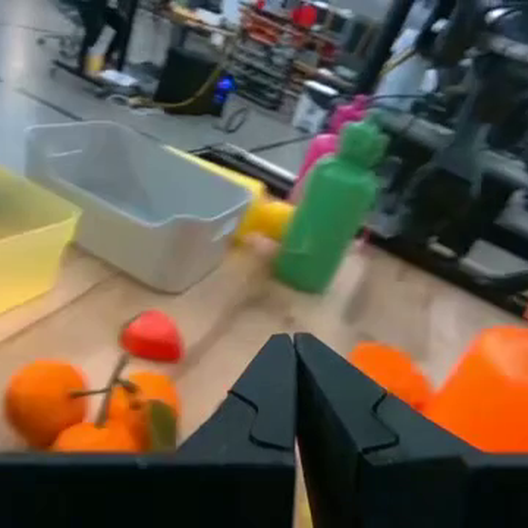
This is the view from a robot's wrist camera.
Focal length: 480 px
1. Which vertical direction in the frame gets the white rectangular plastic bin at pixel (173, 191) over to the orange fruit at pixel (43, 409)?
down
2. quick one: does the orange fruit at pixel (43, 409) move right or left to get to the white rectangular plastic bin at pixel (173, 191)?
right
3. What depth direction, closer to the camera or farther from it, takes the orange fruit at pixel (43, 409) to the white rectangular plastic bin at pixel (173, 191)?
farther
